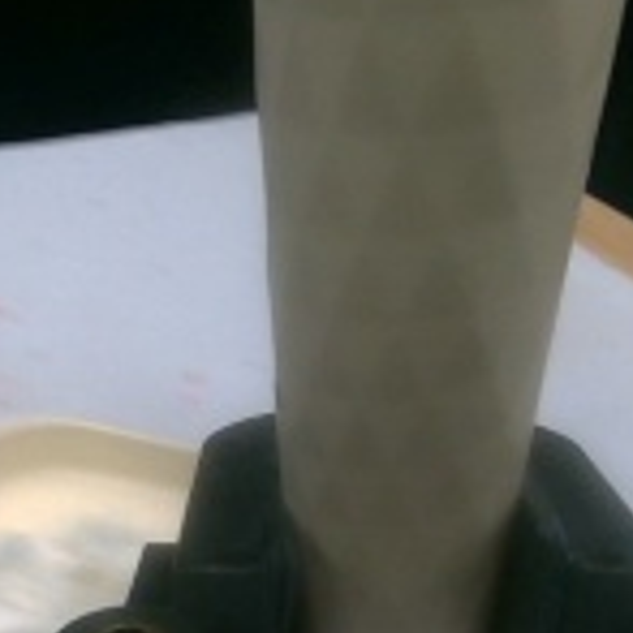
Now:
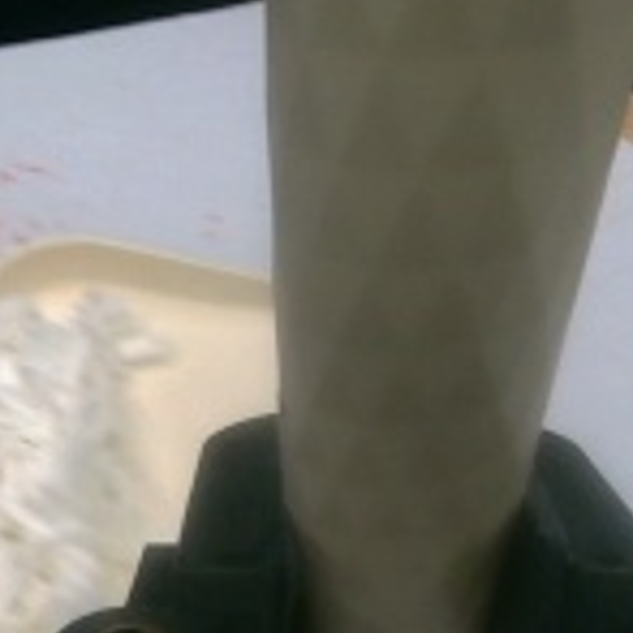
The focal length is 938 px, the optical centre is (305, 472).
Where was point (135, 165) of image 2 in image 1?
[107, 304]
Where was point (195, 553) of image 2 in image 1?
on the gripper
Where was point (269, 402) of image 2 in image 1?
out of view
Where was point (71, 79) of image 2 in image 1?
[38, 194]
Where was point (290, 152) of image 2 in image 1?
on the gripper
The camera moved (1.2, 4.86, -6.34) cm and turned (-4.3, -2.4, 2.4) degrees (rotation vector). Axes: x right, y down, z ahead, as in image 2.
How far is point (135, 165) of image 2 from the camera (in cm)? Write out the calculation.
Match in image 1: (107, 304)
Lens distortion: small
Without the rotation = (107, 304) rotated by (4.3, 2.4, -2.4) degrees = (137, 240)
Shift in y = 240 − 165 = 75 px
Pixels from centre = 240 − 472 = -232 px
Depth = (focal length × move down − pixels from centre × move ahead) ÷ shift = (938 × 4.86 − (-232) × (-6.34)) ÷ 75 = (4558.68 − 1470.88) ÷ 75 = 3087.8 ÷ 75 = 41.2 cm
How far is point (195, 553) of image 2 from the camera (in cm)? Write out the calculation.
Match in image 1: it moves with the camera, so can't triangulate
Depth ≈ 8.1 cm
